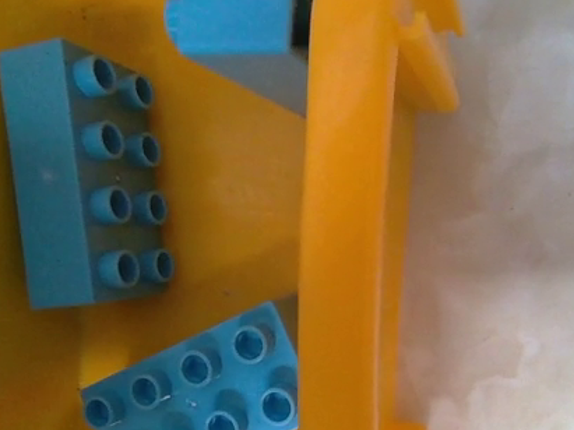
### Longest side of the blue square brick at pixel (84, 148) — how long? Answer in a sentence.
The object referred to as the blue square brick at pixel (84, 148) is roughly 6.4 cm long.

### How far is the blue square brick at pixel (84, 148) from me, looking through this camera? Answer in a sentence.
Relative to the camera, the blue square brick at pixel (84, 148) sits at a depth of 13.6 cm.

